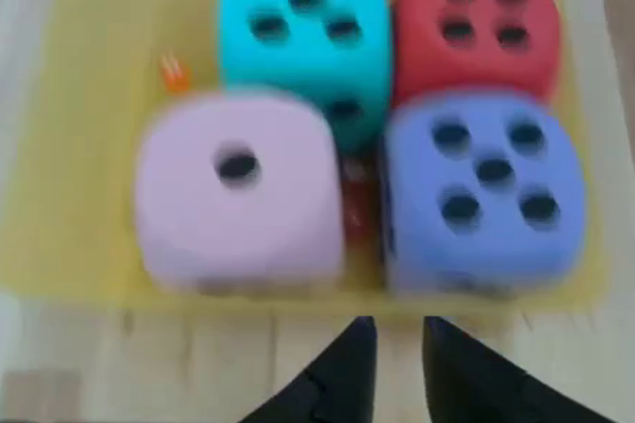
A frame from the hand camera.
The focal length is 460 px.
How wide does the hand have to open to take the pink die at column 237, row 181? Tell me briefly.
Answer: Probably around 7.8 cm.
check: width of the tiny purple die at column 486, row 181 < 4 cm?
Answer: no
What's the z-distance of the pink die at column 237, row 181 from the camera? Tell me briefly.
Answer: 17.8 cm or so.
